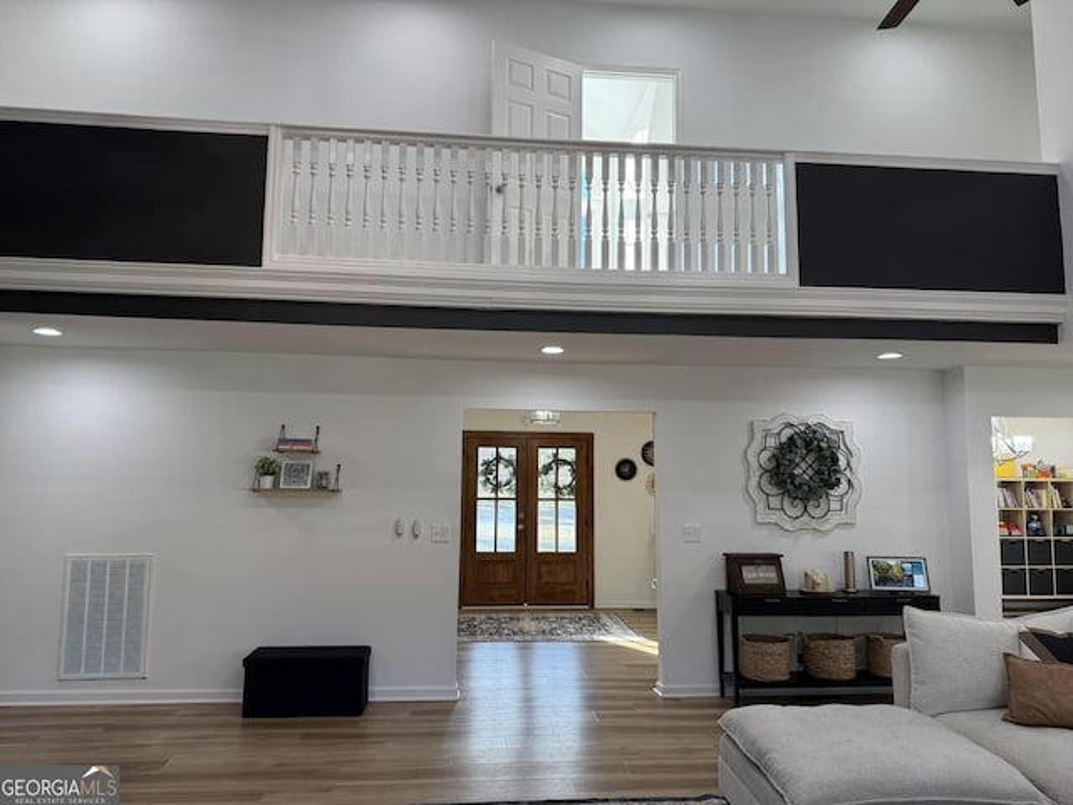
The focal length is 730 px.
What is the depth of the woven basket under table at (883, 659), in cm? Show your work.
Opposite edges: (885, 633), (885, 680)
True size: about 32.9 cm
Apparent size = 680 - 633 = 47 px
Depth = focal length * true size / apparent size = 730 * 32.9 / 47 = 511.0 cm
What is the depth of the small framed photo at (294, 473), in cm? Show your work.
Opposite edges: (279, 476), (313, 475)
True size: about 23.5 cm
Apparent size = sqrt((313 - 279)^2 + (476 - 475)^2) = 34 px
Depth = focal length * true size / apparent size = 730 * 23.5 / 34 = 504.6 cm
